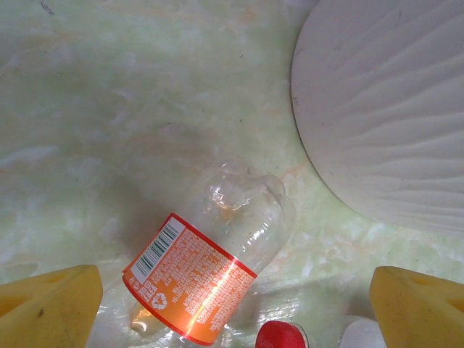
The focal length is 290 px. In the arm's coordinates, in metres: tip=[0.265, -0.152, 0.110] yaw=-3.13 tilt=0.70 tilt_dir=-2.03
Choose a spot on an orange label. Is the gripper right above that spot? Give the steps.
Orange label: pixel (199, 279)
Going straight down, the gripper lands at: (205, 245)
Offset right in the picture: about -0.002 m
Offset up in the picture: about -0.015 m
Picture right, in the arm's axes = (cos(yaw), sin(yaw)) = (cos(-3.13), sin(-3.13)) = (-1.000, -0.012)
Picture up, in the arm's axes = (-sin(yaw), cos(yaw)) = (0.012, -1.000)
Move = offset right * picture right + offset up * picture up = -0.002 * (-1.000, -0.012) + (-0.015) * (0.012, -1.000) = (0.002, 0.015) m
Goal = tip + move = (0.265, -0.152) + (0.002, 0.015) = (0.267, -0.137) m
Length of the move = sqrt(0.002^2 + 0.015^2) = 0.015 m
Lined up (within 0.02 m)? 0.015 < 0.02, so yes
